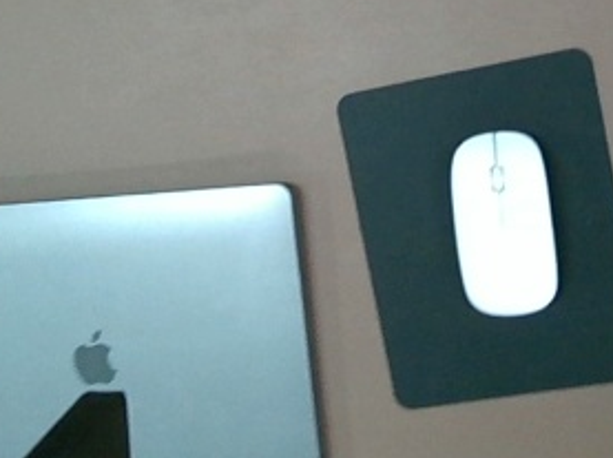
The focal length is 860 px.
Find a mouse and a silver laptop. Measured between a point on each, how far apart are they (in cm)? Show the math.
Mouse: at (503, 222), depth ≈ 51.8 cm
Silver laptop: at (164, 299), depth ≈ 56.8 cm
Gap across the image ≈ 22.8 cm
Depth gap = 56.8 - 51.8 = 5.0 cm
Distance = sqrt(gap across the image^2 + depth gap^2) = sqrt(22.8^2 + 5.0^2) = 23.3 cm
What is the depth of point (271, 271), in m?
0.56
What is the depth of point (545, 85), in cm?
53.0
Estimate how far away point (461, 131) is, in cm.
54.0
